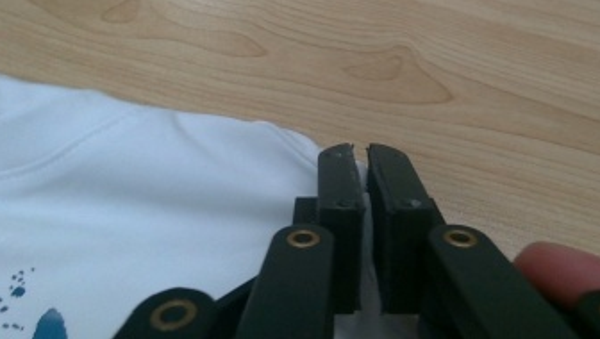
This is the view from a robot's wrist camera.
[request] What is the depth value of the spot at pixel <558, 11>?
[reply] Around 14.5 cm.
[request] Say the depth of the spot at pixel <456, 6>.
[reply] Around 14.8 cm.
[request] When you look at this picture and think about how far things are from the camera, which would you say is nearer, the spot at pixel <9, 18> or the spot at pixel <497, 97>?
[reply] The spot at pixel <497, 97>.
